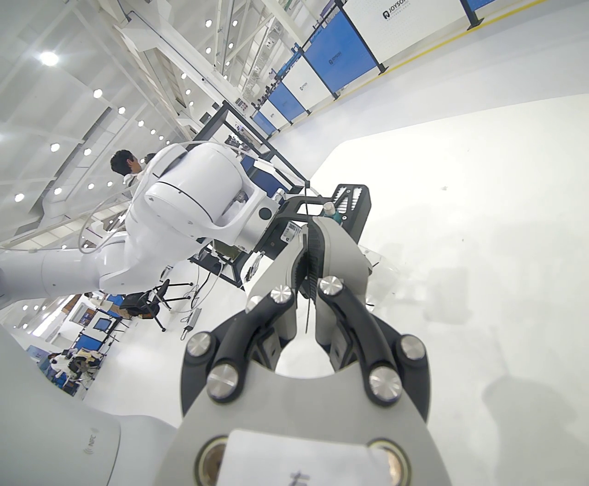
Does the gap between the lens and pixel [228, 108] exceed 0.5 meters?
Yes.

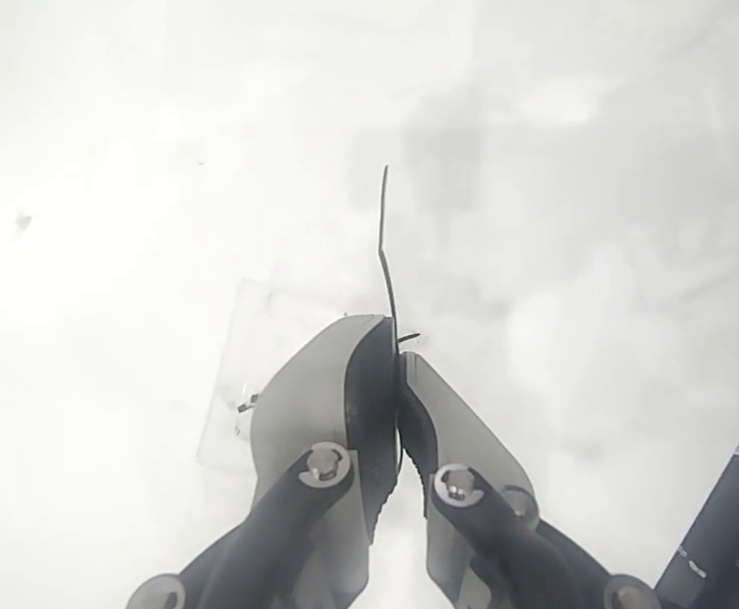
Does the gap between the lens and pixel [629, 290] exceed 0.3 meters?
No.

